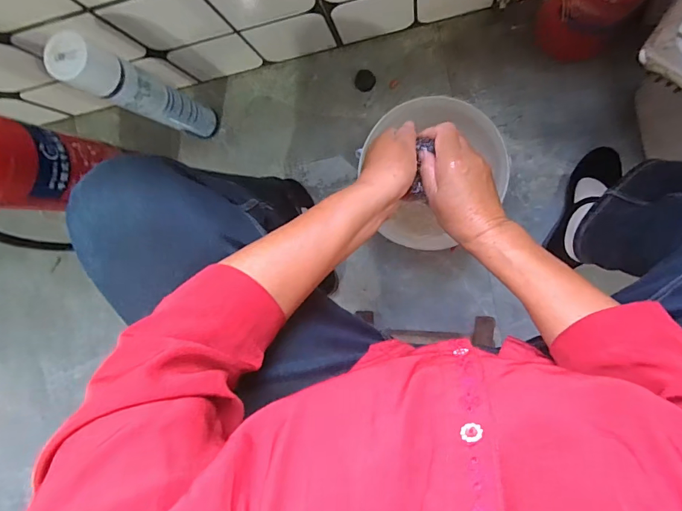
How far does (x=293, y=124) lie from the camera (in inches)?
34.46

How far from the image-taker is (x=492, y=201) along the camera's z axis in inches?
16.81

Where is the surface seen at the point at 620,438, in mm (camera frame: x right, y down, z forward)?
(150, 98, 211)

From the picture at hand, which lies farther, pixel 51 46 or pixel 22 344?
pixel 22 344

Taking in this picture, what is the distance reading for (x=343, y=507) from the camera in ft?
0.670

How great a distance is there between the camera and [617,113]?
28.98 inches

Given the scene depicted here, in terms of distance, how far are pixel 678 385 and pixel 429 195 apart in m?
0.275

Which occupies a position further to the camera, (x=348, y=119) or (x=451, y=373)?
(x=348, y=119)

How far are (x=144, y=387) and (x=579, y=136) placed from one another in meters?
0.804

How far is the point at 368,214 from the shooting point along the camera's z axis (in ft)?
1.340

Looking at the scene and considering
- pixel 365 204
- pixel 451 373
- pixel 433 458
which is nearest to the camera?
pixel 433 458

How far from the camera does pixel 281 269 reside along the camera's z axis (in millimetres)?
357

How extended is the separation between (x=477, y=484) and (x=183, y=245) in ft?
0.973

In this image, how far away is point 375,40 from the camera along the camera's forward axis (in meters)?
0.822

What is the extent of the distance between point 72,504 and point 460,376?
8.55 inches

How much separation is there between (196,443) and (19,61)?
2.839 ft

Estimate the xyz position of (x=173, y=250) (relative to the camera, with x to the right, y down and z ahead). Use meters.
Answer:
(-0.143, -0.004, 0.375)

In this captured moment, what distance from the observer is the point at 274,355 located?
41.2 centimetres

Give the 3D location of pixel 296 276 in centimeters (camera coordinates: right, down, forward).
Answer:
(-3.7, 1.8, 36.8)

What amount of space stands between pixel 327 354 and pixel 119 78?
0.489m

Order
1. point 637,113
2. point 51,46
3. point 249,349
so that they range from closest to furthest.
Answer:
point 249,349 < point 51,46 < point 637,113

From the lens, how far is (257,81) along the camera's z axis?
0.868 meters

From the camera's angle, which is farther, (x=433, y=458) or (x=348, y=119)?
(x=348, y=119)
